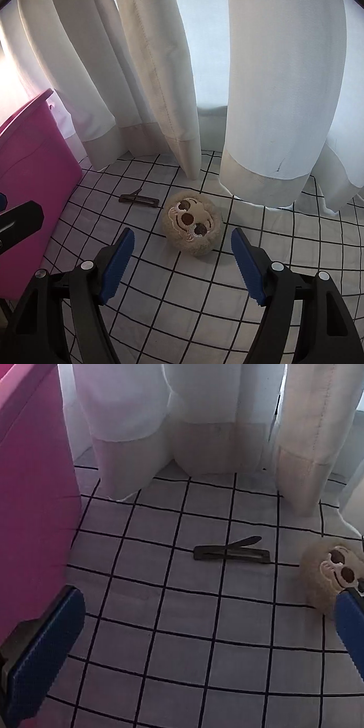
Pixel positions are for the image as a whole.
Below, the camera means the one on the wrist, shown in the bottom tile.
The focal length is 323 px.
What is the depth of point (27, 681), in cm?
6.3
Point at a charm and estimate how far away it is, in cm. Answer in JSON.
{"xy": [335, 574], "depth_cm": 23.7}
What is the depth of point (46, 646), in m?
0.075
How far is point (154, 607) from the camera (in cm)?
25.1
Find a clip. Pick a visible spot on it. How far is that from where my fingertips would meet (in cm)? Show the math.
Where the fingertips would meet: at (209, 583), depth ≈ 13.1 cm
Clip: at (231, 554), depth ≈ 28.4 cm
Ahead = object depth - fingertip depth = 28.4 - 13.1 = 15.3 cm
Right of the fingertips ≈ 1.9 cm
Down from the fingertips ≈ 1.4 cm
Total distance = √(ahead² + right² + down²) = √(15.3² + 1.9² + 1.4²) = 15.5 cm
